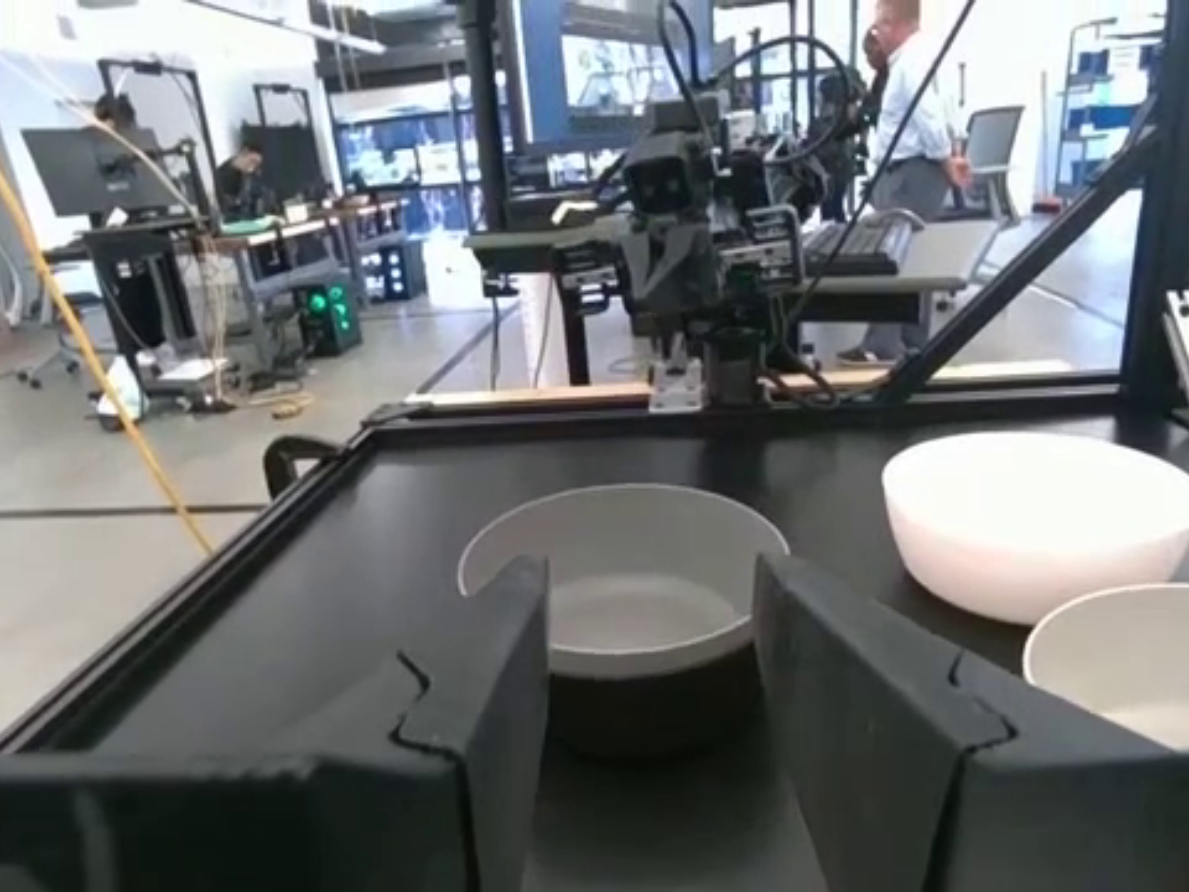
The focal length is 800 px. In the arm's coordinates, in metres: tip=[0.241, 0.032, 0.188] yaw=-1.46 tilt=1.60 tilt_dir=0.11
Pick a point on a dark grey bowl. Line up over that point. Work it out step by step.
Dark grey bowl: at (625, 583)
Going straight down, the gripper lands: below the picture
Error right in the picture ≈ -0.004 m
Error up in the picture ≈ 0.317 m
Picture right, in the arm's axes = (cos(yaw), sin(yaw)) = (cos(-1.46), sin(-1.46)) = (0.111, -0.994)
Picture up, in the arm's axes = (-sin(yaw), cos(yaw)) = (0.994, 0.111)
Move = error right × picture right + error up × picture up = -0.004 × (0.111, -0.994) + 0.317 × (0.994, 0.111) = (0.315, 0.039) m
New position = tip + move = (0.241, 0.032) + (0.315, 0.039) = (0.556, 0.071) m
Length of the move = √(0.315² + 0.039²) = 0.317 m
Lined up to begin with (within 0.02 m)? 0.317 ≥ 0.02, so no
